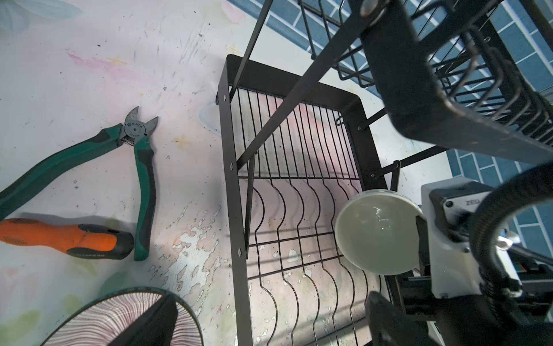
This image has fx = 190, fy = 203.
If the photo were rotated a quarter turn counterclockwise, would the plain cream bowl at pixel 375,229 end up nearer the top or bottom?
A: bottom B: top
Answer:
B
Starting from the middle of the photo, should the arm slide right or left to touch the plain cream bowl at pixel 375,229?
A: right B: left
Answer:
A
